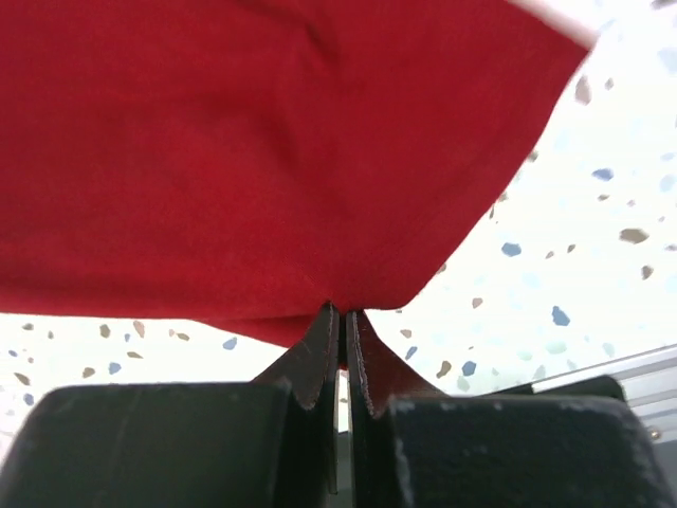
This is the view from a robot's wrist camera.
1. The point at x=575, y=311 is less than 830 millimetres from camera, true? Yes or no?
yes
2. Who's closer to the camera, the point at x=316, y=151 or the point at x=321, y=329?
I'd say the point at x=321, y=329.
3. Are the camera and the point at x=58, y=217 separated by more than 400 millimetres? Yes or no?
no
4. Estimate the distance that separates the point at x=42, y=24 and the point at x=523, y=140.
~335 millimetres
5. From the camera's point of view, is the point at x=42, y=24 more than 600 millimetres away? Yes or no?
no
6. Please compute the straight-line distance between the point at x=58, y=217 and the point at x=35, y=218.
approx 17 millimetres
